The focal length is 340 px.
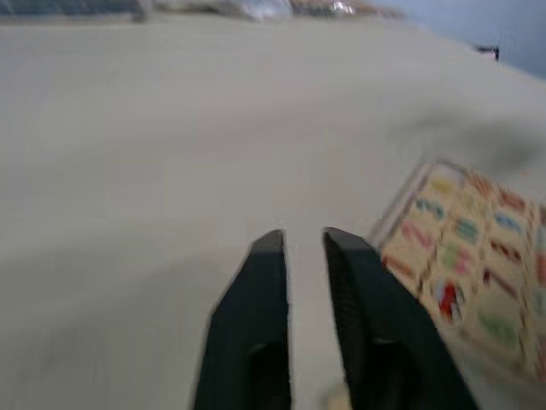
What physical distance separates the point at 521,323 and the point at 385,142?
207mm

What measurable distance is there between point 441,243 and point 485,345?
0.076 meters

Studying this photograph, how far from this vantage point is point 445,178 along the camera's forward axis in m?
0.317

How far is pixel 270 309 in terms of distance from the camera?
6.4 centimetres

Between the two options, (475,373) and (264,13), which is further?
(264,13)

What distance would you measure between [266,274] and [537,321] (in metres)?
0.213

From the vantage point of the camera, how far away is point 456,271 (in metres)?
0.218

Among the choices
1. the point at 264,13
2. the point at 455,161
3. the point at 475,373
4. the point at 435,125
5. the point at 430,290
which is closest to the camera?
the point at 475,373

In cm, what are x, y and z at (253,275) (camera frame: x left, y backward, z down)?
(0.3, -7.3, 1.5)

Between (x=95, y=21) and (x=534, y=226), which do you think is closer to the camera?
(x=534, y=226)

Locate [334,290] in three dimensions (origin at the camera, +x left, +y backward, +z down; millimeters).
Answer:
(-16, -82, 21)

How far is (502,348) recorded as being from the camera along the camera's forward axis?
0.180 metres

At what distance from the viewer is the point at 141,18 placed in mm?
419

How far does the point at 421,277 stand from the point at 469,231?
8.1 cm

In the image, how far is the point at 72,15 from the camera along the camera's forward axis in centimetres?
37.0

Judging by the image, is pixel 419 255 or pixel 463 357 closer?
pixel 463 357

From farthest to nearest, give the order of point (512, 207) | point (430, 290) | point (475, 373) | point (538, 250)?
point (512, 207) > point (538, 250) > point (430, 290) > point (475, 373)

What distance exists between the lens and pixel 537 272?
233 millimetres

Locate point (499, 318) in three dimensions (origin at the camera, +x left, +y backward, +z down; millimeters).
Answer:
(-135, -195, 67)

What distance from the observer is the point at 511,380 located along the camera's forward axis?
16.7cm

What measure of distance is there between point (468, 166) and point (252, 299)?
0.351 meters

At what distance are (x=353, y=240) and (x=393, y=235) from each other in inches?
6.60

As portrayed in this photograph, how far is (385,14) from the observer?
1.045 meters
